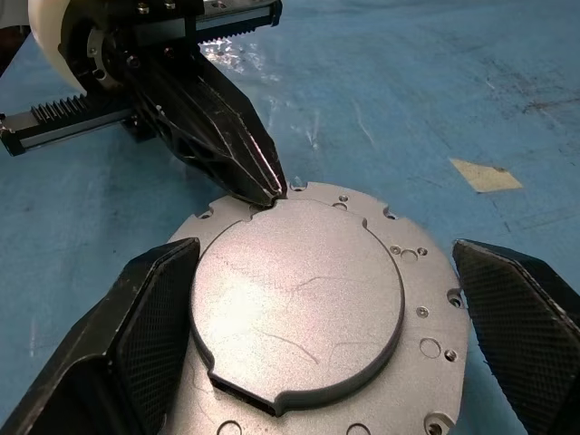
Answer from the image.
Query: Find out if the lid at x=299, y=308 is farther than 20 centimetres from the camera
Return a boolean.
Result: false
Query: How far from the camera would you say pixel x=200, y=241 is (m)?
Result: around 0.104 metres
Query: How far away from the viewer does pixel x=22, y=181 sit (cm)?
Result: around 18.7 centimetres
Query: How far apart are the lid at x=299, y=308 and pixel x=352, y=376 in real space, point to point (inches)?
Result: around 0.8 inches
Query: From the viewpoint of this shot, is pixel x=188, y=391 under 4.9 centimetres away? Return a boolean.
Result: false
